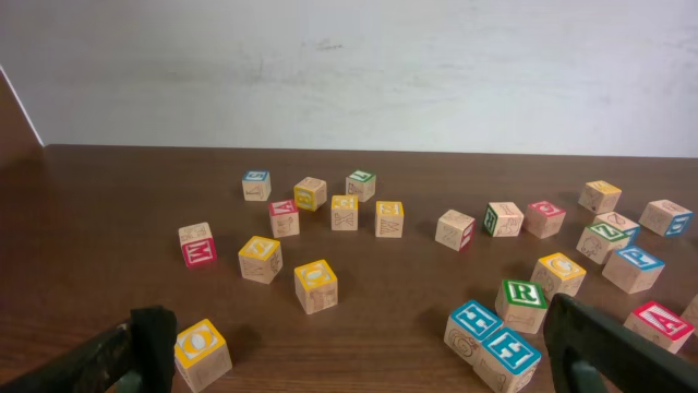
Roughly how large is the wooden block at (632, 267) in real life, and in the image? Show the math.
Actual size: about 4.3 cm
Edge pixels: (620, 287), (644, 250)
Size in the image = sqrt((644 - 620)^2 + (287 - 250)^2) = 44 px
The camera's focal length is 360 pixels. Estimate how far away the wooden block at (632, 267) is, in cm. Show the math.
Distance from the camera = focal length * actual size / size in the image = 360 * 4.3 / 44 = 35.2 cm
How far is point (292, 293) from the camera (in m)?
0.34
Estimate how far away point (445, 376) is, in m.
0.27
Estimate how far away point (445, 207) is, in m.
0.47
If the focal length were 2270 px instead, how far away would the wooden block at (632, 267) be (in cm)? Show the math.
Distance from the camera = focal length * actual size / size in the image = 2270 * 4.3 / 44 = 221.8 cm
